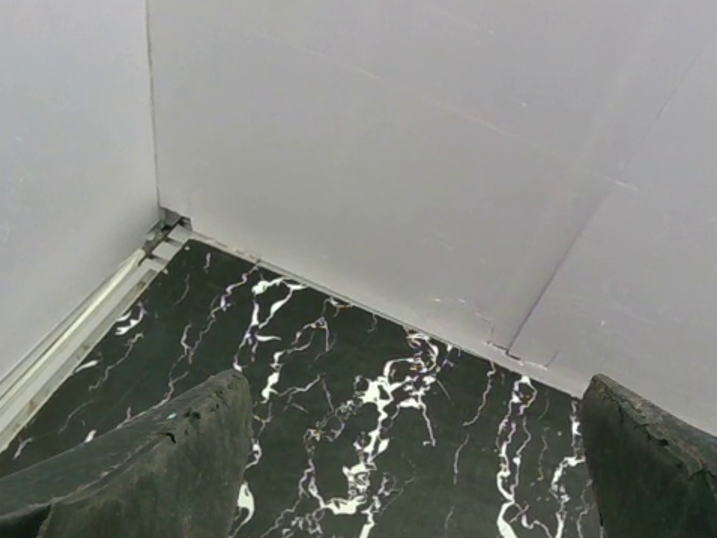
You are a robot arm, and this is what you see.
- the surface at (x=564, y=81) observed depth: 471 mm
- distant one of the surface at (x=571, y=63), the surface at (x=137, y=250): the surface at (x=137, y=250)
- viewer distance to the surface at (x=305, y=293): 667 mm
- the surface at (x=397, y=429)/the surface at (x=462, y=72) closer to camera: the surface at (x=462, y=72)
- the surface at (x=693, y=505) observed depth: 81 mm
